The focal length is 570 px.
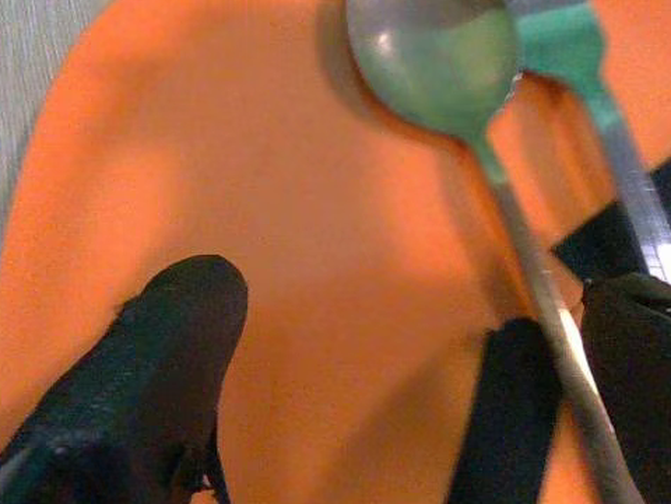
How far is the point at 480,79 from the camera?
131 mm

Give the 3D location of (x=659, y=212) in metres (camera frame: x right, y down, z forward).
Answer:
(0.071, -0.009, 0.121)

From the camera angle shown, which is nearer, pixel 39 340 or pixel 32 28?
pixel 39 340

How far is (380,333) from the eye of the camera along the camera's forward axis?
119 mm

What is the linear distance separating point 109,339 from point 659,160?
0.123 metres

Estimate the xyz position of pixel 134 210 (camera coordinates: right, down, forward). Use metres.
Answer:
(-0.043, -0.009, 0.125)

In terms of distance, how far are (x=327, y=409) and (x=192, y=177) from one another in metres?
0.059

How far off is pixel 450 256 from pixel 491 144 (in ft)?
0.091

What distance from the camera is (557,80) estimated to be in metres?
0.134

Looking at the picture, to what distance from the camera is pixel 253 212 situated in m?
0.127

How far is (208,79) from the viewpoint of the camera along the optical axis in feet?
0.447

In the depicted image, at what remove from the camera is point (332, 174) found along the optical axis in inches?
5.15

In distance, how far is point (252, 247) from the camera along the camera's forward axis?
0.409 ft

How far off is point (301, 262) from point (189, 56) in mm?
58

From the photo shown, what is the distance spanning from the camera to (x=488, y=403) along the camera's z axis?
4.47 inches

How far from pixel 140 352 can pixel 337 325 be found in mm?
56

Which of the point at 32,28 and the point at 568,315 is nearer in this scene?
the point at 568,315

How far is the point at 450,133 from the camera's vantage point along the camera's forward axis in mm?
130

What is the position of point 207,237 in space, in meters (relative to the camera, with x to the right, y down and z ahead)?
(-0.028, -0.003, 0.124)
